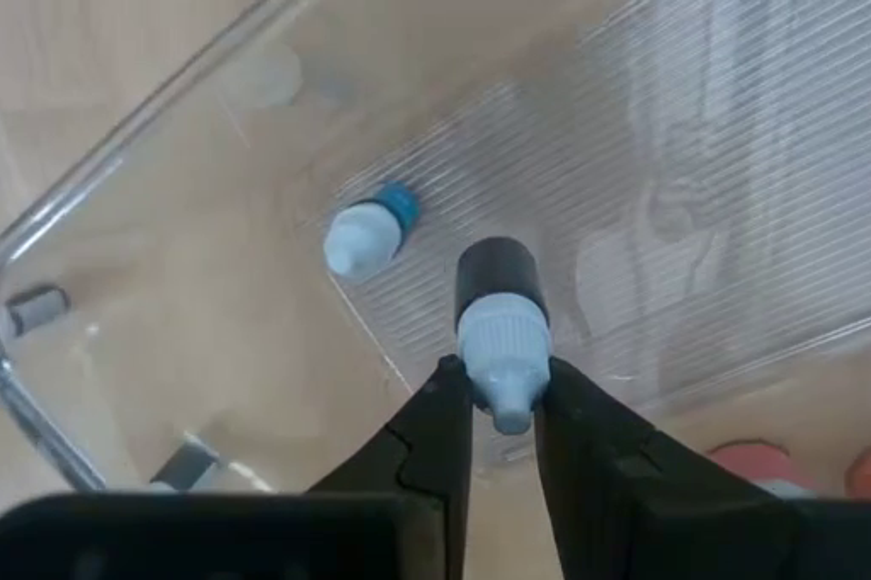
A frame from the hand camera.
With the gripper opened to 33 mm, will the small bottle near <371, 227> fit between the fingers?
a) Yes
b) No
a)
how far away is the small bottle near <371, 227> from the camera in this shot
a) 259 mm
b) 151 mm
b)
